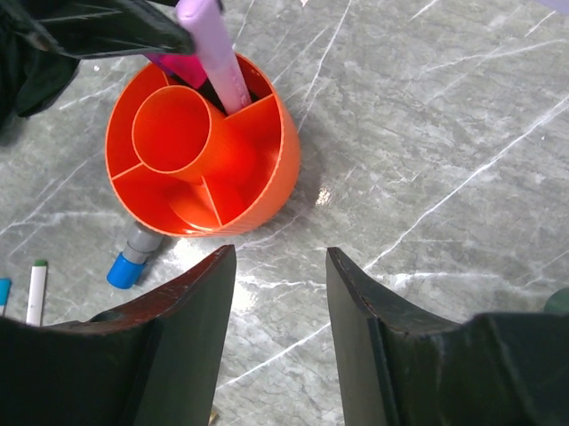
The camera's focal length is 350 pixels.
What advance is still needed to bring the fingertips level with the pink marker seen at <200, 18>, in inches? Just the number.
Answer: 4.1
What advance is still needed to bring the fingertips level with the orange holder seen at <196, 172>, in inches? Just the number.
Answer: 3.8
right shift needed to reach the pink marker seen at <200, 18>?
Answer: No
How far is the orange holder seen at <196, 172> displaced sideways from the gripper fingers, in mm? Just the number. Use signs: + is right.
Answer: -62
